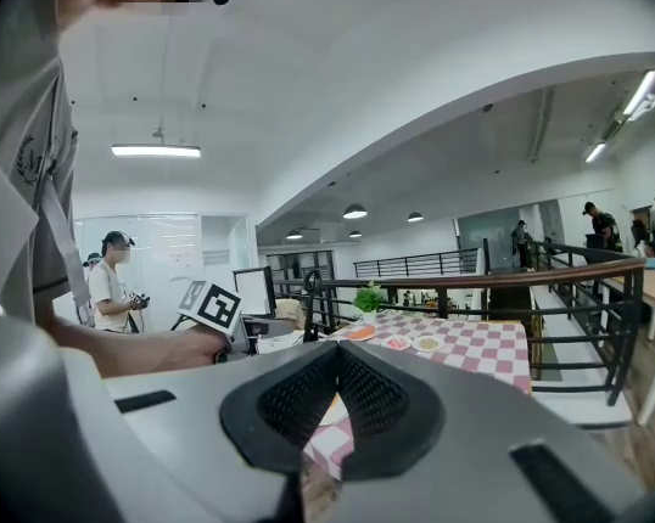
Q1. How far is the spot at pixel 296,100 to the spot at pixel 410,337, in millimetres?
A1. 3283 millimetres

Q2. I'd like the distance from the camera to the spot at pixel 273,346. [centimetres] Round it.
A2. 131 centimetres

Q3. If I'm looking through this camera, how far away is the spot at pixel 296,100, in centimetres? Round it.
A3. 222 centimetres

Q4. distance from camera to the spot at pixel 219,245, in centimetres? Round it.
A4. 361 centimetres

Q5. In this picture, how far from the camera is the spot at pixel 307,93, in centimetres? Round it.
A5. 201 centimetres

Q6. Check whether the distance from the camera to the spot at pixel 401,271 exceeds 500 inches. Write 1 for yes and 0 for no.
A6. 0

